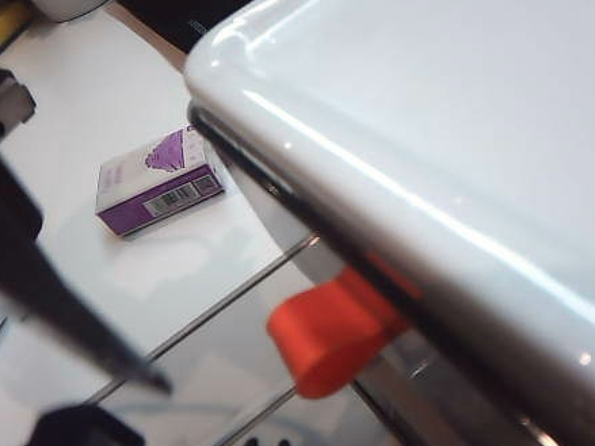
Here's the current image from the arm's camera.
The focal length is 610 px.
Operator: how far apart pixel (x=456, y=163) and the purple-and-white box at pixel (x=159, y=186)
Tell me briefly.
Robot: Just about 0.312 meters.
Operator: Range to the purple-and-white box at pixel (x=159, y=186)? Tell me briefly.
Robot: About 0.372 meters.
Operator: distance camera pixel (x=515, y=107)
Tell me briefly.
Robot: Close to 0.081 meters.
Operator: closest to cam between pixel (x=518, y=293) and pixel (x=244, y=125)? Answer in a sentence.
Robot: That's pixel (x=518, y=293).
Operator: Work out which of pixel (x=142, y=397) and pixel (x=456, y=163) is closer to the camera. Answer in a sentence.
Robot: It's pixel (x=456, y=163).
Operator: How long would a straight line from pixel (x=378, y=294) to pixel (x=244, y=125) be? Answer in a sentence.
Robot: It comes to 0.038 meters.
